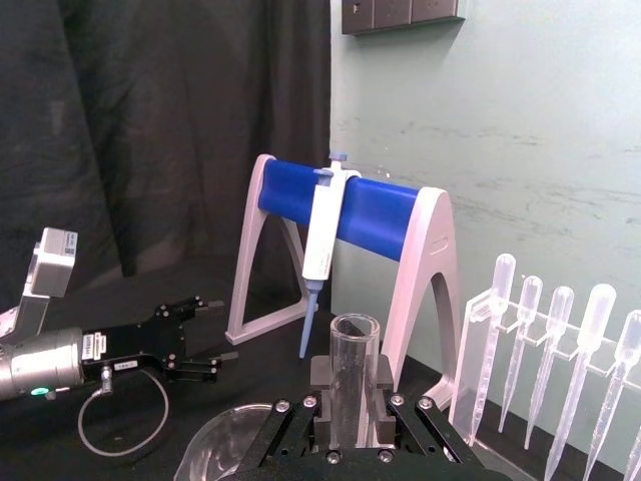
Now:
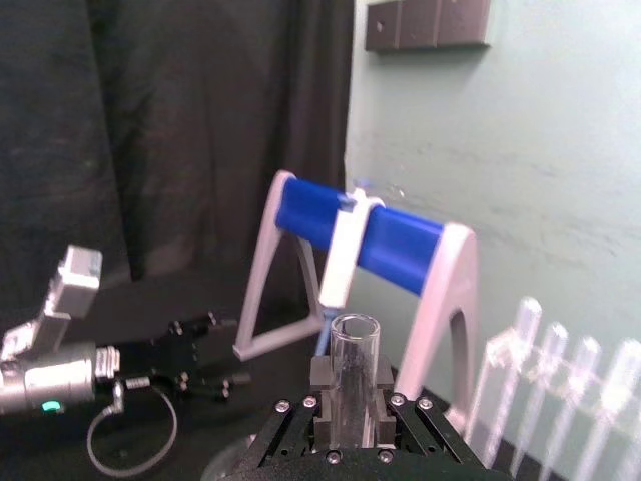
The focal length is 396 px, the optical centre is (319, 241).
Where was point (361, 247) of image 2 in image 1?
[339, 218]
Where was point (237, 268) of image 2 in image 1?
[229, 259]
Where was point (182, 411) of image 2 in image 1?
[173, 392]
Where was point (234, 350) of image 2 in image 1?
[227, 336]
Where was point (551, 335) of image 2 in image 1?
[526, 287]
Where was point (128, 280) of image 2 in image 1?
[120, 276]
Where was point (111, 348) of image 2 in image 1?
[98, 333]
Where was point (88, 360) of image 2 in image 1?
[74, 344]
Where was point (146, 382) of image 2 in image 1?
[134, 364]
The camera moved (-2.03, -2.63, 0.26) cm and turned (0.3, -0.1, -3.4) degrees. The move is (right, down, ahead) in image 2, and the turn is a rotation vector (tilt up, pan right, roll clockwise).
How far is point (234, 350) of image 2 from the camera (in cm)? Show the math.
Same point in image 1: (227, 336)
Lens distortion: small
Without the rotation = (227, 336) rotated by (-0.3, 0.1, 3.4) degrees = (222, 333)
Parallax in y = 333 - 350 = -17 px
Pixels from centre = 333 - 241 = 92 px
Depth = (focal length · move down - pixels from centre · move ahead) / parallax = (396 · (-2.63) - 92 · 0.26) / (-17) = (-1041.48 - 23.92) / (-17) = -1065.4 / (-17) = 62.7 cm
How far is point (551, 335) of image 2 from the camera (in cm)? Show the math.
Same point in image 1: (526, 287)
Lens distortion: small
Without the rotation = (526, 287) rotated by (-0.3, 0.1, 3.4) degrees = (524, 301)
Parallax in y = 301 - 335 = -34 px
Pixels from centre = 301 - 241 = 60 px
Depth = (focal length · move down - pixels from centre · move ahead) / parallax = (396 · (-2.63) - 60 · 0.26) / (-34) = (-1041.48 - 15.6) / (-34) = -1057.08 / (-34) = 31.1 cm
